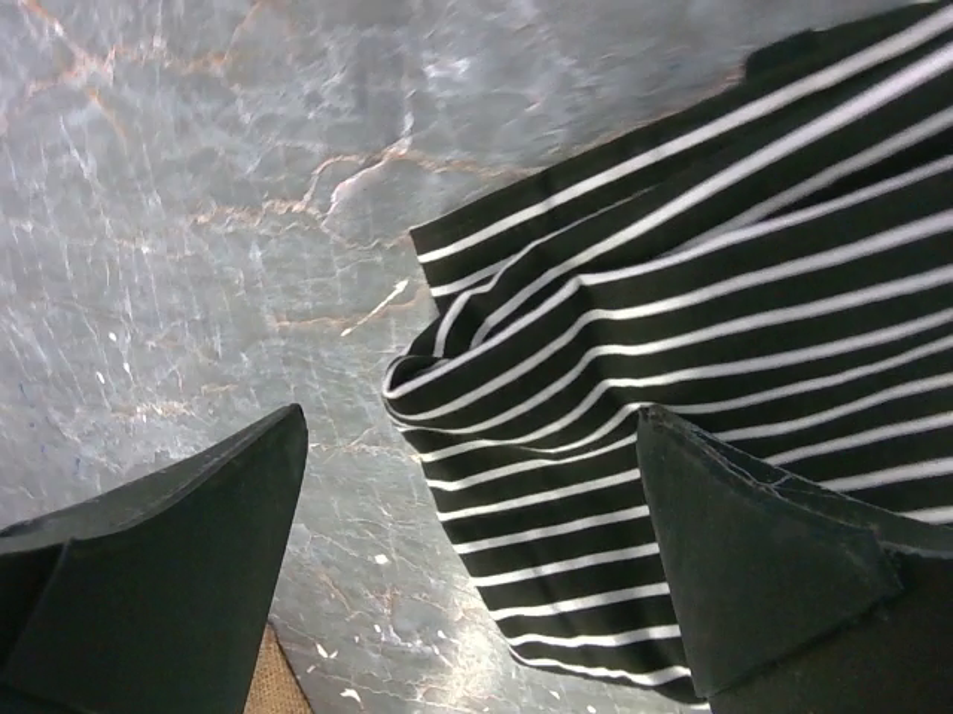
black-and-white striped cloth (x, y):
(670, 342)
